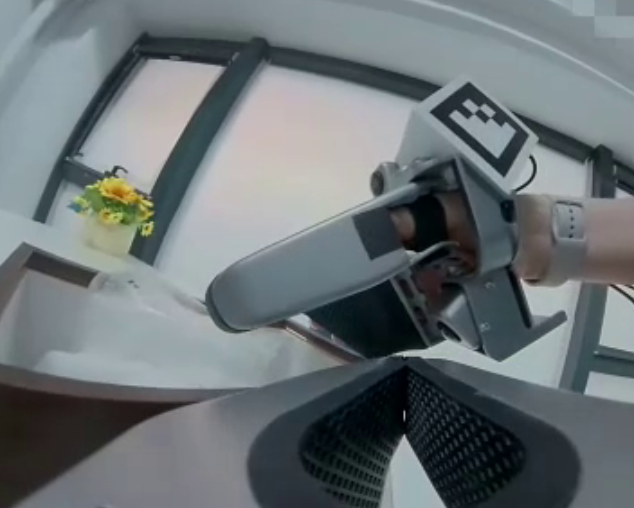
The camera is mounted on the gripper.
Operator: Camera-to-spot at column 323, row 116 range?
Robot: 1060 mm
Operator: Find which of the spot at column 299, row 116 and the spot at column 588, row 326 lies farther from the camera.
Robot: the spot at column 299, row 116
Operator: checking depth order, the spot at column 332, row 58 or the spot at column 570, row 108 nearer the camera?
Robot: the spot at column 570, row 108
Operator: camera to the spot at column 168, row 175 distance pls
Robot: 1082 mm
